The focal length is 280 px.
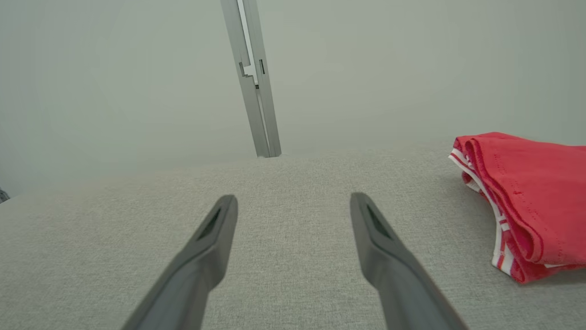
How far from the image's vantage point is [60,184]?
21.84 inches

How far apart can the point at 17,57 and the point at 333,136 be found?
2.951 feet

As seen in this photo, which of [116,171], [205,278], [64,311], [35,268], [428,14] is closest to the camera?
[205,278]

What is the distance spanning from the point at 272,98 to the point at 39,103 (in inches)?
27.23

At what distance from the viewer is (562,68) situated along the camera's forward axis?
683 millimetres

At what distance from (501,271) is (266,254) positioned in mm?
208

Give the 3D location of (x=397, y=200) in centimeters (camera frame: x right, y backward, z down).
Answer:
(12.2, -33.4, 4.2)

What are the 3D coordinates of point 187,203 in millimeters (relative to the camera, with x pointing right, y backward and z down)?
(-148, -388, 54)

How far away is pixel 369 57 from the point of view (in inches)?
27.53

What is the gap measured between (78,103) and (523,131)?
123.0 centimetres

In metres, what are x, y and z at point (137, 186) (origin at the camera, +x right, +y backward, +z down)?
(-0.265, -0.467, 0.036)

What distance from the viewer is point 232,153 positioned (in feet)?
2.734

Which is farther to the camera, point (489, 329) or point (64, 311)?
point (64, 311)

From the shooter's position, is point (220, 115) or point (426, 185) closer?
point (426, 185)

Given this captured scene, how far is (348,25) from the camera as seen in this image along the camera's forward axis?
0.672m

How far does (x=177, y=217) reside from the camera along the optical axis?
1.186ft

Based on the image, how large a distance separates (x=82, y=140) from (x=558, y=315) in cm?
107.8

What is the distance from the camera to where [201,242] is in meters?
0.082

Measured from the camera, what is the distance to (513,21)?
64.9cm

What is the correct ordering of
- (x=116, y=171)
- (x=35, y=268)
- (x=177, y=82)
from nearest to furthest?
1. (x=35, y=268)
2. (x=177, y=82)
3. (x=116, y=171)

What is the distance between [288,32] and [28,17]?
26.43 inches

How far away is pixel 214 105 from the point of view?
2.527ft

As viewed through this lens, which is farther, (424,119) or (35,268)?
(424,119)
